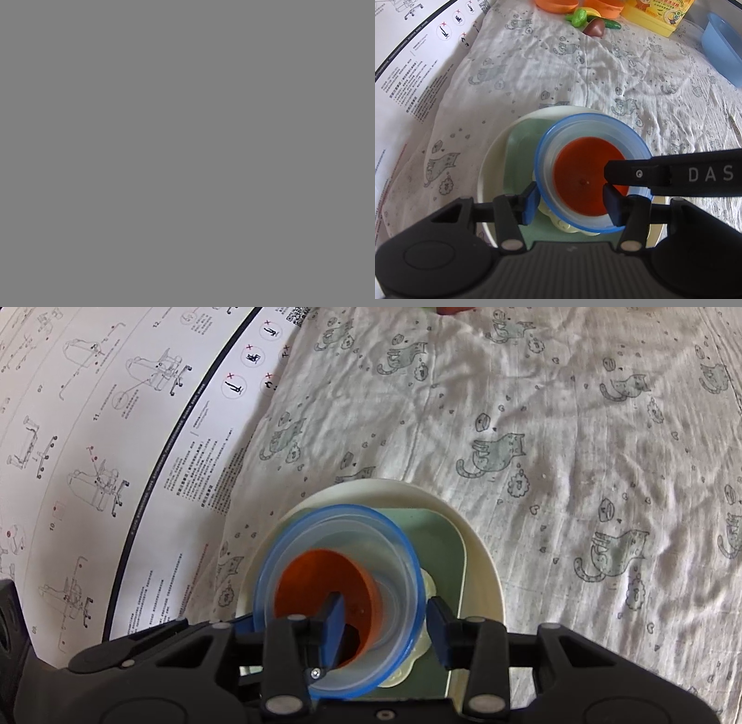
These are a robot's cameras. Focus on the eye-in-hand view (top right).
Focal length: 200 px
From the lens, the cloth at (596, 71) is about 287 mm away.
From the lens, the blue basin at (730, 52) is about 330 mm away.
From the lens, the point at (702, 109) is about 319 mm away.
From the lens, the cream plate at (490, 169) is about 180 mm away.
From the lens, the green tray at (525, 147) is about 205 mm away.
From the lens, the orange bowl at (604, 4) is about 335 mm away.
